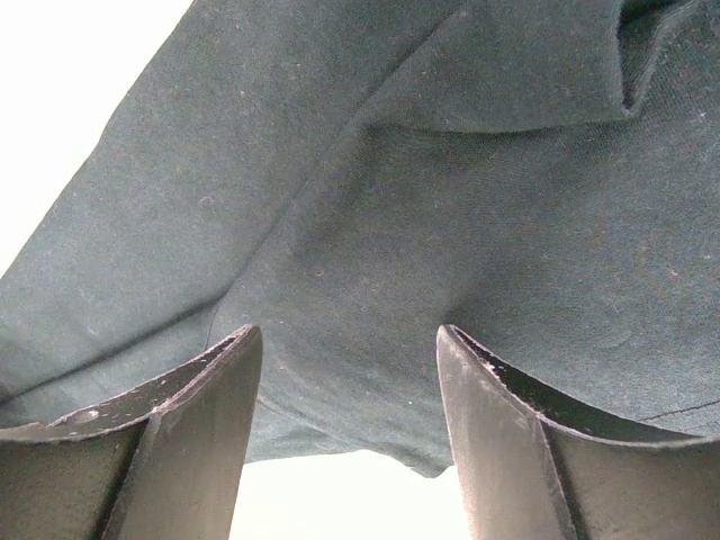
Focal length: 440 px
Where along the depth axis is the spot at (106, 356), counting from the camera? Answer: It's 29.6 centimeters away.
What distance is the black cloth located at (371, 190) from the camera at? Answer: Approximately 14.9 centimeters.
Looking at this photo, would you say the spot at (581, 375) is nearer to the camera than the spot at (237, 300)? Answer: yes
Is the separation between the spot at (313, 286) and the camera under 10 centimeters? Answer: no
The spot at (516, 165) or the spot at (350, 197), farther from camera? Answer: I think the spot at (350, 197).
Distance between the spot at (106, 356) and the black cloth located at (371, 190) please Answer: 24.5 centimeters
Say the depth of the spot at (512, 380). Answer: Its depth is about 9.6 centimeters.
